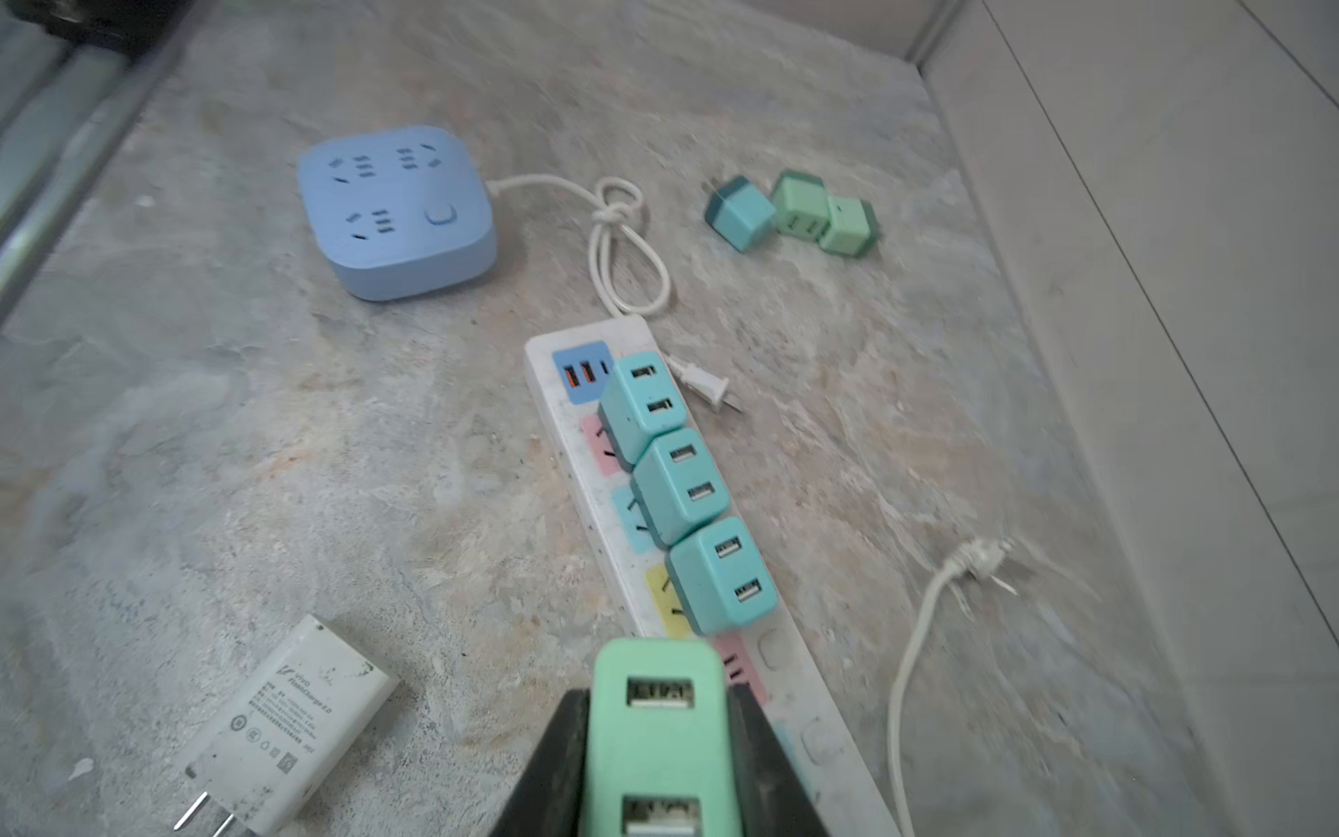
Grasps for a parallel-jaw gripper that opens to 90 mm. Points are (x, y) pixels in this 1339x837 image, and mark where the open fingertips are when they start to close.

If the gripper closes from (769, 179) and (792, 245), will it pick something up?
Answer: Yes

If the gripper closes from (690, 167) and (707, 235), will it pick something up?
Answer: No

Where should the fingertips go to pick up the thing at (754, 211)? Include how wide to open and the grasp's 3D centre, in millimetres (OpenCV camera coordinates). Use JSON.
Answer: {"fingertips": [[767, 181], [795, 245]], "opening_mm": 76, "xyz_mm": [124, -203, 442]}

